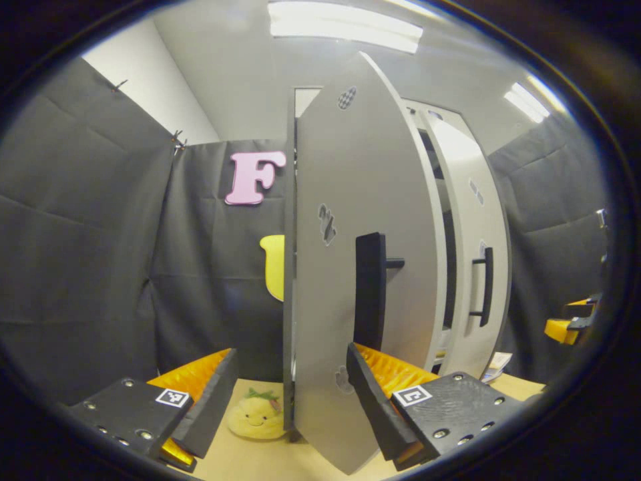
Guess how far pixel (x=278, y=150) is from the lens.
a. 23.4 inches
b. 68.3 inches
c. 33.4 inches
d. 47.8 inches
d.
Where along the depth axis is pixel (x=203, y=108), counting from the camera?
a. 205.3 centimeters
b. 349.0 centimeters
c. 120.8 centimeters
a.
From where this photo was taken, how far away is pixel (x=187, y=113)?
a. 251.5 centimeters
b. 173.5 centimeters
b.
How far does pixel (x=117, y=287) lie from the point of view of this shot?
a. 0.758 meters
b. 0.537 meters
b.
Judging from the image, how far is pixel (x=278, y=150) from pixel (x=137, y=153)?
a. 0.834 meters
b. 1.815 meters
a.
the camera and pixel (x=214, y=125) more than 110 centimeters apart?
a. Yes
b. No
a.
